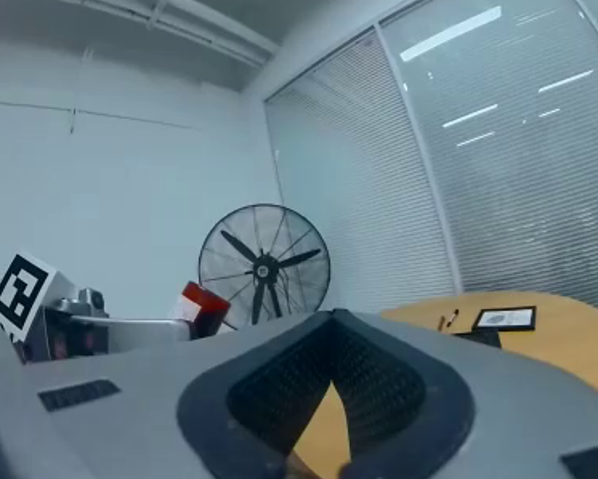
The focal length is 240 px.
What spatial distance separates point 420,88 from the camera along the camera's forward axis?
39.72 inches

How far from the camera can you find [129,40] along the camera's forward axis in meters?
1.357

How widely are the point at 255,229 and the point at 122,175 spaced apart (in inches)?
35.34

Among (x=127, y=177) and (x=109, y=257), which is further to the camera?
(x=127, y=177)

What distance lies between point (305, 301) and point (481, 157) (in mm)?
1238

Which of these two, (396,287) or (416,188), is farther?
(396,287)

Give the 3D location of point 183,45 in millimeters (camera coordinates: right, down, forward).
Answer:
(-1092, -1644, 1650)

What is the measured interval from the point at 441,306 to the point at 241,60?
86.78 inches

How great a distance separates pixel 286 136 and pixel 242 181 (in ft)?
1.551

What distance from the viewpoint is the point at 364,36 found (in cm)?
114.1

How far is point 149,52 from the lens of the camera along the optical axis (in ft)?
4.792

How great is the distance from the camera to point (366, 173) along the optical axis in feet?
4.305

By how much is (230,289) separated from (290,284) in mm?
363

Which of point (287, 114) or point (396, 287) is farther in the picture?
point (287, 114)

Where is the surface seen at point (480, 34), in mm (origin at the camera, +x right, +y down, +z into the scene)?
(883, -988, 722)

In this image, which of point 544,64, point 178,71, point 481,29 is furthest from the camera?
point 178,71

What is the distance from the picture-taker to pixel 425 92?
3.264ft

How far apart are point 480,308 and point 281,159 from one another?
1.548m

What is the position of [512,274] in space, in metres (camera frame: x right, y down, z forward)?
(0.976, 0.209, 0.893)

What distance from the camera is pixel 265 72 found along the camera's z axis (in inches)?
68.47

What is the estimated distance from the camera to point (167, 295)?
1.387 m

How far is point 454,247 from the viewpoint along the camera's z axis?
1.061 m

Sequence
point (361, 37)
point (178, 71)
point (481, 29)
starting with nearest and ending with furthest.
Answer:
point (481, 29)
point (361, 37)
point (178, 71)
